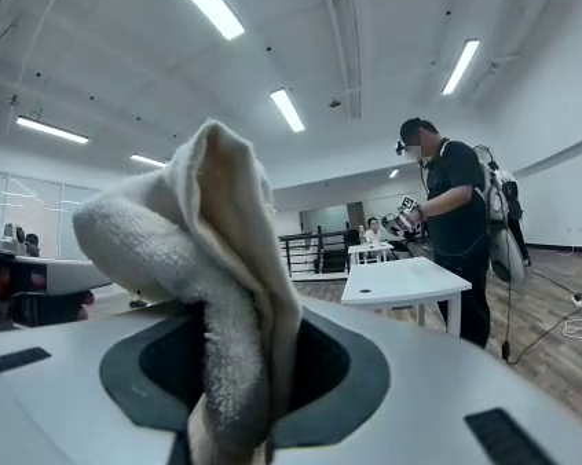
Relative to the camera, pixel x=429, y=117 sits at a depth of 3739 mm.
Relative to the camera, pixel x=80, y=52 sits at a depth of 1189 mm.
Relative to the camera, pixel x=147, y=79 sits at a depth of 2169 mm.
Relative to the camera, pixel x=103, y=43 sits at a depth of 1252 mm.
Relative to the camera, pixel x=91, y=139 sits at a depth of 2893 mm.
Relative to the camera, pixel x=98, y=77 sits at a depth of 1730 mm.
